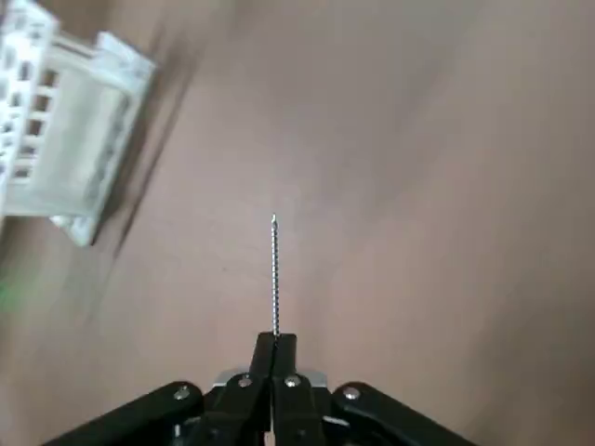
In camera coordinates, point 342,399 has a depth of 4.0 inches.
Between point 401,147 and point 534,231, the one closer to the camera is point 534,231.
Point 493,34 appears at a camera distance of 7.9 inches.
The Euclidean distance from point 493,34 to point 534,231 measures 4.4 inches.
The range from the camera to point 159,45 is 13.9 inches.
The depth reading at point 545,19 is 7.4 inches.
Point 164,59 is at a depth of 13.7 inches.
